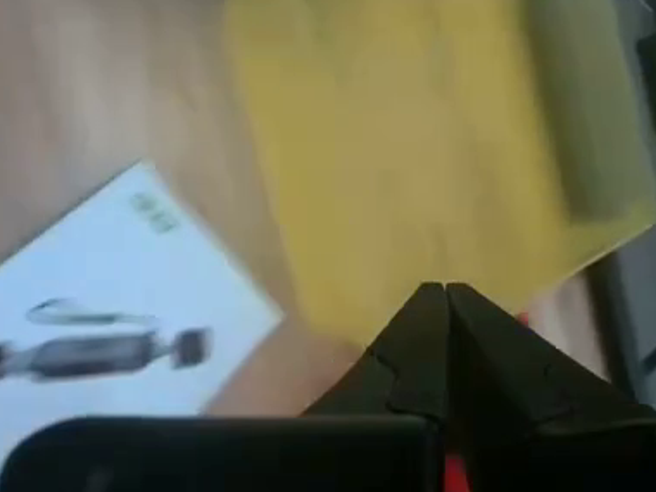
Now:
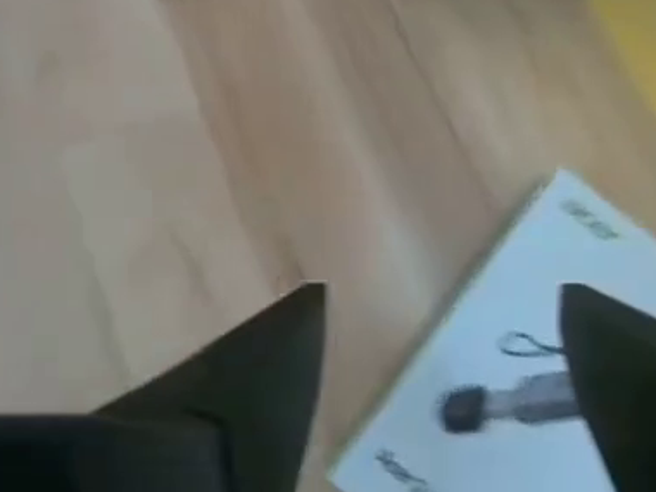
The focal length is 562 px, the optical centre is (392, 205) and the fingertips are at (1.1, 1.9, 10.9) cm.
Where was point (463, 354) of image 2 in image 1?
out of view
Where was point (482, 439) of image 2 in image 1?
out of view
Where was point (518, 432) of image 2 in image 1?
[30, 386]
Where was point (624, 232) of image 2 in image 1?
[180, 226]
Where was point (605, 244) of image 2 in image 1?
[160, 235]
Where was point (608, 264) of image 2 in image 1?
[157, 252]
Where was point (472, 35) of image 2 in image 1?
[92, 18]
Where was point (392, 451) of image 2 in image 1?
out of view
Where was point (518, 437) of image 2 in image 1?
[29, 390]
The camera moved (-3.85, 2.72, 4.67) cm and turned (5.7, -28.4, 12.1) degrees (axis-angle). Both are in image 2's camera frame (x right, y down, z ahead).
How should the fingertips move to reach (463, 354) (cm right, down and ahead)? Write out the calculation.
In image 1: out of view, so can't triangulate
Depth by eye ≈ 15.7 cm
Right of the camera = (x − centre x) × depth ÷ focal length = (463 − 392) × 15.7 ÷ 562 = 2.0 cm
Down from the camera = (y − centre y) × depth ÷ focal length = (354 − 205) × 15.7 ÷ 562 = 4.2 cm
Offset = (right, down, depth) − fingertips = (2.0, 4.2, 15.7) − (1.1, 1.9, 10.9) = (0.9, 2.3, 4.8) cm
If I closed now, would that point be between the fingertips? no
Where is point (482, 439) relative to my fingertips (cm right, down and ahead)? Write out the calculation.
In image 1: out of view, so can't triangulate
Depth by eye ≈ 15.0 cm
Right of the camera = (x − centre x) × depth ÷ focal length = (482 − 392) × 15.0 ÷ 562 = 2.4 cm
Down from the camera = (y − centre y) × depth ÷ focal length = (439 − 205) × 15.0 ÷ 562 = 6.2 cm
Offset = (right, down, depth) − fingertips = (2.4, 6.2, 15.0) − (1.1, 1.9, 10.9) = (1.3, 4.3, 4.1) cm
If I closed now, would that point be between the fingertips? no
